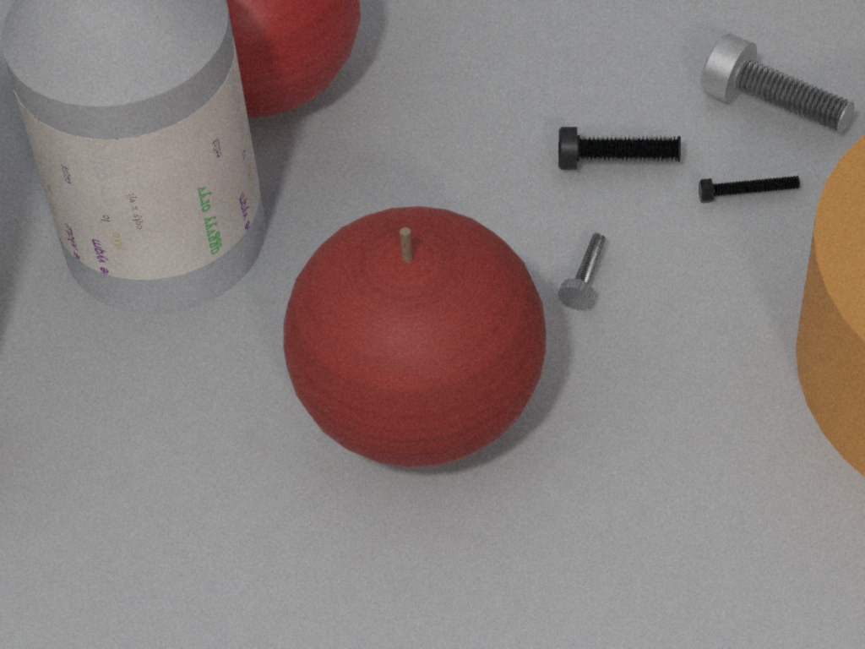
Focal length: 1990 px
(1) Does pixel [423, 350] or the bolt at [766, 84] sit farther from the camera?
Solution: the bolt at [766, 84]
(2) How much more remote from the camera is pixel [437, 176] than pixel [633, 527]?
Solution: 8 cm
(3) quick q: pixel [130, 213] under 20 cm from the cam?
Solution: no
(4) Work out how far pixel [199, 634] is from the camera's viewpoint.
Solution: 49 cm
(5) Depth estimate for pixel [535, 368], please.
Solution: 49 cm
(6) Estimate how far pixel [130, 213] lies from the bolt at [766, 84] in the physical scene.
Solution: 19 cm
(7) what is distance of pixel [729, 448] to the camera
Solution: 51 cm
(8) Kindly provide the distance between pixel [729, 448] and pixel [199, 634].
Solution: 14 cm
